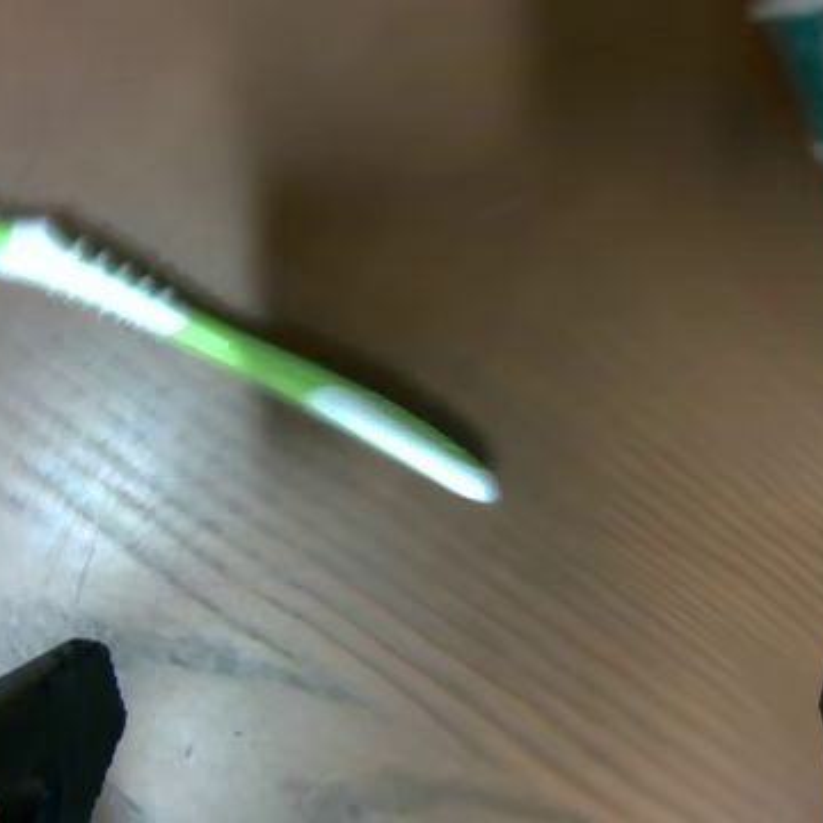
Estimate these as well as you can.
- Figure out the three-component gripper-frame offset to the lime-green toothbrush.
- 91mm left, 35mm up, 82mm forward
